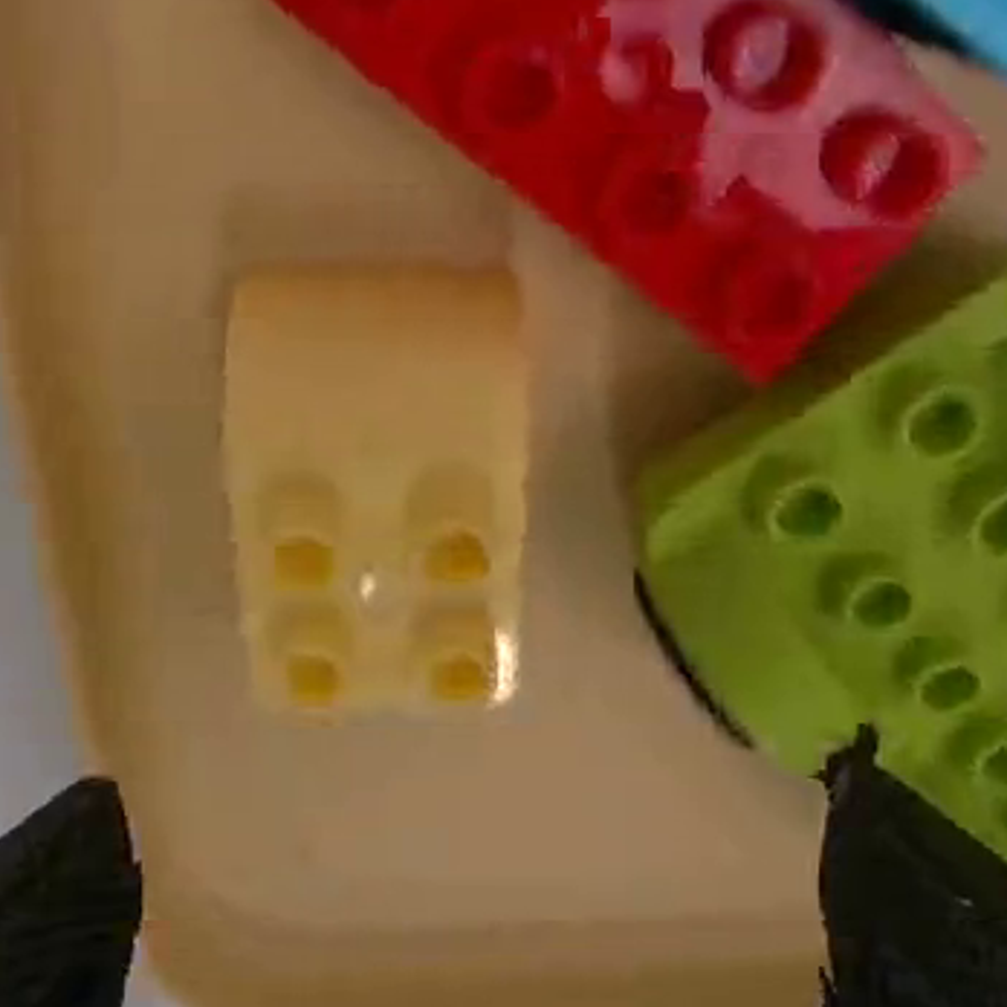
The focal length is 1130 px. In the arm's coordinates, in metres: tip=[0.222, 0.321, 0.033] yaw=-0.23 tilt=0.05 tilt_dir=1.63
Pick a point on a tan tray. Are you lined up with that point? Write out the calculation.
Tan tray: at (510, 991)
Where the gripper would land: (482, 582)
Gap right in the image ≈ 0.004 m
Gap up in the image ≈ -0.091 m
Image right, in the arm's axes = (cos(yaw), sin(yaw)) = (cos(-0.23), sin(-0.23)) = (0.974, -0.228)
Image up, in the arm's axes = (-sin(yaw), cos(yaw)) = (0.228, 0.974)
Move = gap right · image right + gap up · image up = 0.004 · (0.974, -0.228) + (-0.091) · (0.228, 0.974) = (-0.017, -0.090) m
Goal = tip + move = (0.222, 0.321) + (-0.017, -0.090) = (0.205, 0.231) m
Length of the move = √((-0.017)² + (-0.090)²) = 0.092 m
Lined up (within 0.02 m)? 0.092 ≥ 0.02, so no
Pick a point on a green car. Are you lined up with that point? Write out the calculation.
Green car: at (999, 600)
Where the gripper would land: (482, 582)
Gap right in the image ≈ 0.059 m
Gap up in the image ≈ -0.003 m
Image right, in the arm's axes = (cos(yaw), sin(yaw)) = (cos(-0.23), sin(-0.23)) = (0.974, -0.228)
Image up, in the arm's axes = (-sin(yaw), cos(yaw)) = (0.228, 0.974)
Move = gap right · image right + gap up · image up = 0.059 · (0.974, -0.228) + (-0.003) · (0.228, 0.974) = (0.057, -0.016) m
Goal = tip + move = (0.222, 0.321) + (0.057, -0.016) = (0.279, 0.305) m
Length of the move = √(0.057² + (-0.016)²) = 0.059 m
Lined up (within 0.02 m)? 0.059 ≥ 0.02, so no
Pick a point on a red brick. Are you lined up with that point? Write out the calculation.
Red brick: at (609, 36)
Where the gripper would land: (482, 582)
Gap right in the image ≈ 0.012 m
Gap up in the image ≈ 0.060 m
Image right, in the arm's axes = (cos(yaw), sin(yaw)) = (cos(-0.23), sin(-0.23)) = (0.974, -0.228)
Image up, in the arm's axes = (-sin(yaw), cos(yaw)) = (0.228, 0.974)
Move = gap right · image right + gap up · image up = 0.012 · (0.974, -0.228) + 0.060 · (0.228, 0.974) = (0.025, 0.056) m
Goal = tip + move = (0.222, 0.321) + (0.025, 0.056) = (0.247, 0.377) m
Length of the move = √(0.025² + 0.056²) = 0.061 m
Lined up (within 0.02 m)? 0.061 ≥ 0.02, so no
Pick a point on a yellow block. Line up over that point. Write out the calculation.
Yellow block: at (380, 502)
Where the gripper would land: (482, 582)
Gap right in the image ≈ -0.012 m
Gap up in the image ≈ 0.011 m
Image right, in the arm's axes = (cos(yaw), sin(yaw)) = (cos(-0.23), sin(-0.23)) = (0.974, -0.228)
Image up, in the arm's axes = (-sin(yaw), cos(yaw)) = (0.228, 0.974)
Move = gap right · image right + gap up · image up = -0.012 · (0.974, -0.228) + 0.011 · (0.228, 0.974) = (-0.009, 0.013) m
Goal = tip + move = (0.222, 0.321) + (-0.009, 0.013) = (0.213, 0.334) m
Length of the move = √((-0.009)² + 0.013²) = 0.016 m
Lined up before the move (within 0.02 m)? 0.016 < 0.02, so yes
